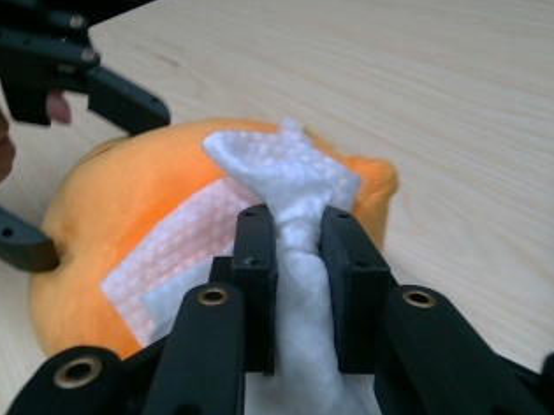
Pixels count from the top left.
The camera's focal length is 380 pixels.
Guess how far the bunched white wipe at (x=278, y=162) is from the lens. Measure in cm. 11.1 centimeters
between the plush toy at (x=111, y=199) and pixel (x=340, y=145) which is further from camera pixel (x=340, y=145)
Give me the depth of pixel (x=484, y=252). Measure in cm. 20.5 centimeters
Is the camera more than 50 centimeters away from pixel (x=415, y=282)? no
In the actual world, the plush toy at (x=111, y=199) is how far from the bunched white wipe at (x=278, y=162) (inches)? 2.2 inches
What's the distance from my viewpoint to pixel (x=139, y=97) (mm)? 159 millimeters
